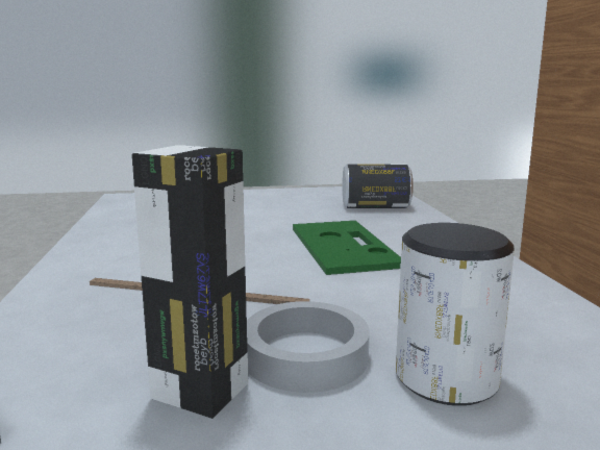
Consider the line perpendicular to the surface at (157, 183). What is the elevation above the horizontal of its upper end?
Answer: 0 deg
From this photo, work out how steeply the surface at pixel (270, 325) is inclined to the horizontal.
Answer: 90 deg
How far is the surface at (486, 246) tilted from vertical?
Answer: 88 deg
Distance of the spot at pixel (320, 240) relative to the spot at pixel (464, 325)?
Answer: 35.6 cm
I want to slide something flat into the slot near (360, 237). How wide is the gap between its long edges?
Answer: 1.7 cm
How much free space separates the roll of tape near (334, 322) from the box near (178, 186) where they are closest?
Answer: 0.8 cm
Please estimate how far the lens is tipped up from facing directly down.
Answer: 74 deg
